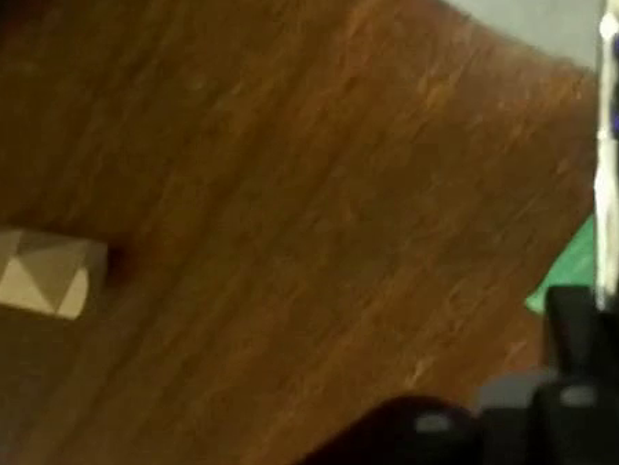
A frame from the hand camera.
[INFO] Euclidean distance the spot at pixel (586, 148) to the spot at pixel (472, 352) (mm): 85
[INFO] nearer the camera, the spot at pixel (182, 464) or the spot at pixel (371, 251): spot at pixel (371, 251)
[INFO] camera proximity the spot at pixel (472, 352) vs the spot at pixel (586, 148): spot at pixel (586, 148)
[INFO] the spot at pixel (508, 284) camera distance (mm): 322
